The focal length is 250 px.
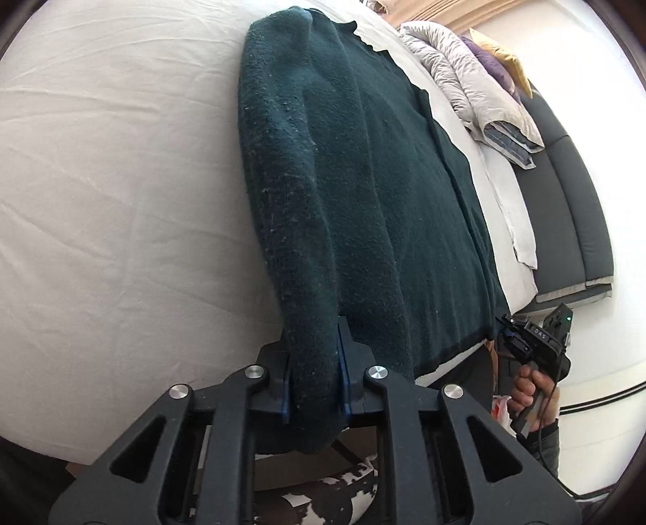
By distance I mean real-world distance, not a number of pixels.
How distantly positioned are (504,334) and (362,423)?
469 millimetres

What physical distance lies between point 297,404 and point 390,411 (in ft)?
0.116

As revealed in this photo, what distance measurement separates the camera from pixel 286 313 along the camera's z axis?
91 mm

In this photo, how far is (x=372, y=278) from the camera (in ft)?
0.432

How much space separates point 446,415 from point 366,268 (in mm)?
89

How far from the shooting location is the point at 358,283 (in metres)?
0.131

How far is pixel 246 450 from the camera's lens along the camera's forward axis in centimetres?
4.6

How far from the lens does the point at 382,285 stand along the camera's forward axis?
13.2 cm

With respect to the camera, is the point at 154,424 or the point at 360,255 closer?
the point at 154,424

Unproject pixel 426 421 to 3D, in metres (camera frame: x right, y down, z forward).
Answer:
(0.034, 0.051, 0.063)

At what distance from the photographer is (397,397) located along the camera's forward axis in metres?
0.063

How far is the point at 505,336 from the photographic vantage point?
14.41 inches

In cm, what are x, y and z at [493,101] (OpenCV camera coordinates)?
(96.0, -88.8, 89.7)

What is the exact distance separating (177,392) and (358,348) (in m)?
0.066

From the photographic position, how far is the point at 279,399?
0.224 ft
